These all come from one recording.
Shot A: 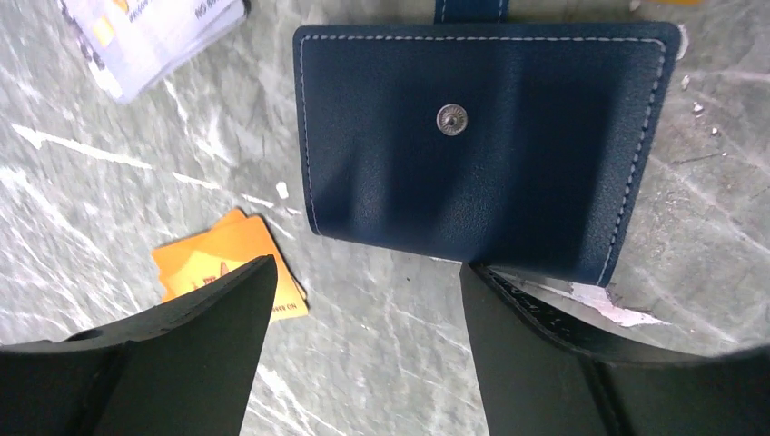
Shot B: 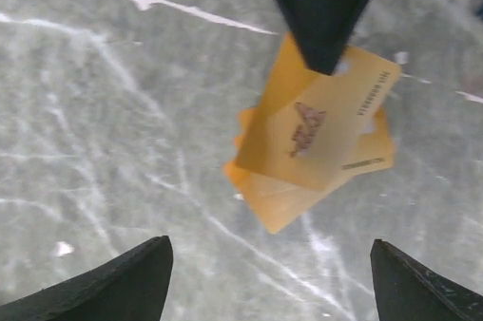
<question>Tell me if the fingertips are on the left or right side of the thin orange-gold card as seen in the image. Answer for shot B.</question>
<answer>left</answer>
